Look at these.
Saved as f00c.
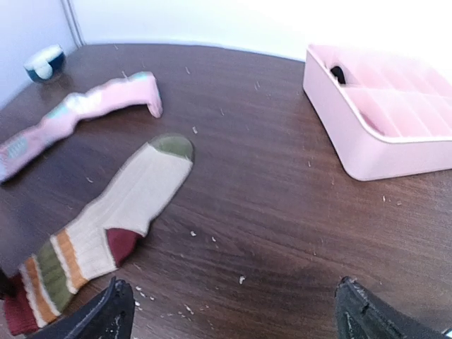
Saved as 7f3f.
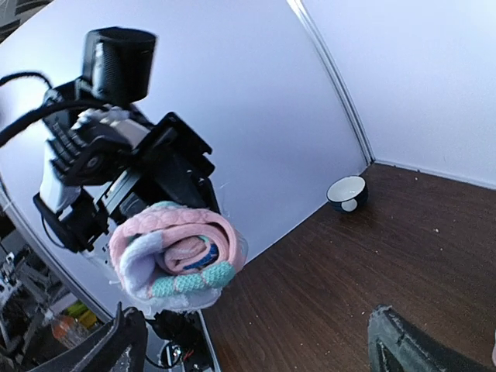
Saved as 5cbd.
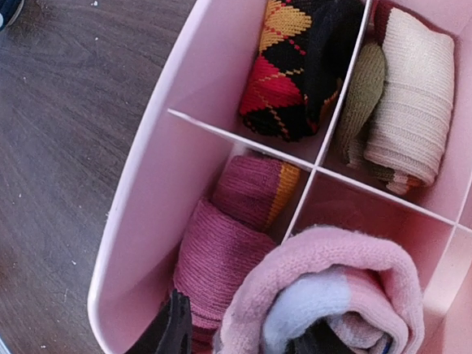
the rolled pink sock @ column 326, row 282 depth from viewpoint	0.066 metres
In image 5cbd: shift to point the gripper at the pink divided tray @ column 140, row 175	0.037 metres to the left, then 0.040 metres up
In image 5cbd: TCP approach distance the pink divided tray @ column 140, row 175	0.026 metres
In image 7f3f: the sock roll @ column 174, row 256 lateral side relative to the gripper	left
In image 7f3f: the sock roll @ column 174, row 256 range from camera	0.122 metres
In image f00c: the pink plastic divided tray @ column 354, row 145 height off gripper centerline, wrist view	0.012 metres up
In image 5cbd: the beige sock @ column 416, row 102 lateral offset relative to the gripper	0.085 metres to the right
